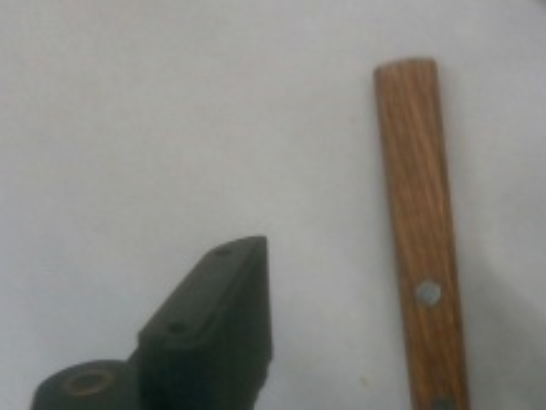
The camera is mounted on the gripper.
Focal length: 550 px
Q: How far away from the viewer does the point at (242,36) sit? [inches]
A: That's 7 in.
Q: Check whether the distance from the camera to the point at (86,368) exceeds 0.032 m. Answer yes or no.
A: Yes
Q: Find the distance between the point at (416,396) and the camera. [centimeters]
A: Depth: 12 cm.
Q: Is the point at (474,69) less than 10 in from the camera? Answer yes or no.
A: Yes
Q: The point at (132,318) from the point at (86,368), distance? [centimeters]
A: Just about 9 cm.
